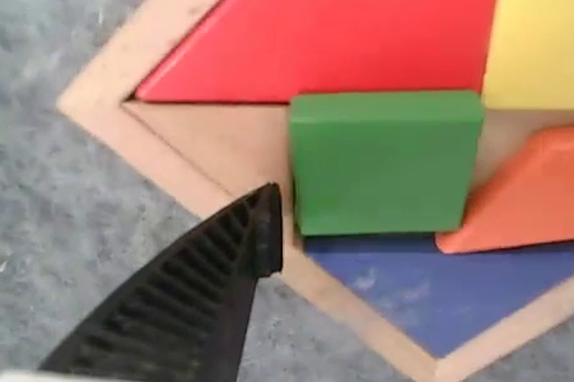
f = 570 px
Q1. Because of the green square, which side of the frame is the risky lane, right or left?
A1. Right

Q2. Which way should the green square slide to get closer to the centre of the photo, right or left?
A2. Left

